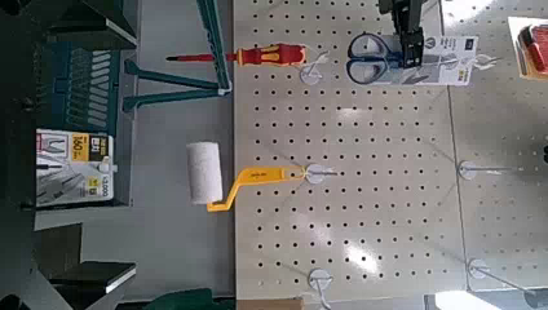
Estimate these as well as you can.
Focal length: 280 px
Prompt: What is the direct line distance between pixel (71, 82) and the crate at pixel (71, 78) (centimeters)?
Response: 0.5 centimeters

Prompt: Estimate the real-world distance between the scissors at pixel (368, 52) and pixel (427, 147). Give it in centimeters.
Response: 21.0 centimeters

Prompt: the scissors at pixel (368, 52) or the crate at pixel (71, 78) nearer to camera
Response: the crate

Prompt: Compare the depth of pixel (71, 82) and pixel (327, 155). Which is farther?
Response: pixel (327, 155)

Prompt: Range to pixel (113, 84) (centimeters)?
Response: 32.7 centimeters

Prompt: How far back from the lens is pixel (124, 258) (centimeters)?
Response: 47.0 centimeters

